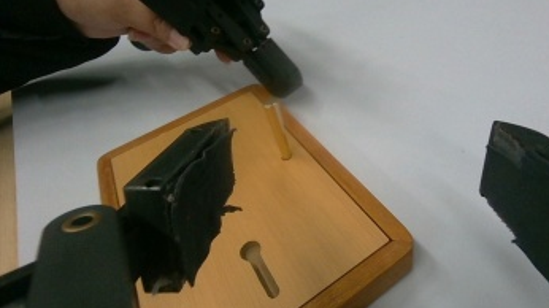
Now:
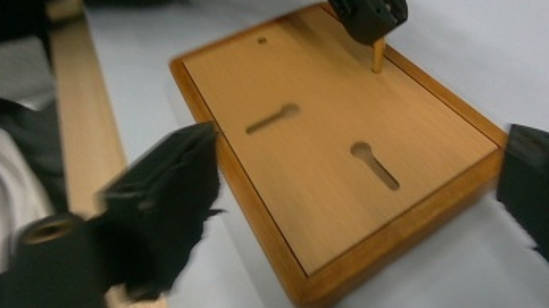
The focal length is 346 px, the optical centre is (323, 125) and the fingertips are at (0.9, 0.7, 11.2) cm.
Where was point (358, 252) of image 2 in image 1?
out of view
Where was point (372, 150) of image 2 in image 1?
[261, 250]
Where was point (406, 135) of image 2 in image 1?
[299, 230]
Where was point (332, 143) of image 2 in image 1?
[225, 246]
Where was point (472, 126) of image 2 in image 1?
[366, 215]
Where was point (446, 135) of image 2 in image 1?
[338, 228]
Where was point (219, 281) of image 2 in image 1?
out of view
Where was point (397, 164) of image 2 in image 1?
[282, 266]
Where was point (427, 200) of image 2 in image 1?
out of view
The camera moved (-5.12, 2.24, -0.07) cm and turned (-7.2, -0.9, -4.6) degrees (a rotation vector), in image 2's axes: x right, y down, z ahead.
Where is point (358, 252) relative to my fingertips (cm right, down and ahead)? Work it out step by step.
Match in image 1: out of view, so can't triangulate
Depth ≈ 13.0 cm
Right of the camera = (x − centre x) × depth / focal length = (358 − 323) × 13.0 / 346 = 1.3 cm
Down from the camera = (y − centre y) × depth / focal length = (252 − 125) × 13.0 / 346 = 4.8 cm
Offset = (right, down, depth) − fingertips = (1.3, 4.8, 13.0) − (0.9, 0.7, 11.2) = (0.4, 4.1, 1.8) cm
Between the fingers? no
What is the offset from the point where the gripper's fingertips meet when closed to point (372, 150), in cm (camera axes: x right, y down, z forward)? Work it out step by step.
Match in image 1: (261, 250)
Lens distortion: small
Corrected for the turn = (261, 250) rotated by (7.2, 0.9, 4.6) degrees = (261, 198)
Disparity in x = 261 − 372 = -111 px
Pixels from centre = 261 − 323 = -62 px
Depth = (focal length × move right − pixels from centre × move ahead) / disparity = (346 × (-5.12) − (-62) × (-0.07)) / (-111) = (-1771.52 − 4.34) / (-111) = -1775.86 / (-111) = 16.0 cm
Right of the camera = (x − centre x) × depth / focal length = (372 − 323) × 16.0 / 346 = 2.3 cm
Down from the camera = (y − centre y) × depth / focal length = (150 − 125) × 16.0 / 346 = 1.2 cm
Offset = (right, down, depth) − fingertips = (2.3, 1.2, 16.0) − (0.9, 0.7, 11.2) = (1.4, 0.5, 4.8) cm
Between the fingers? no
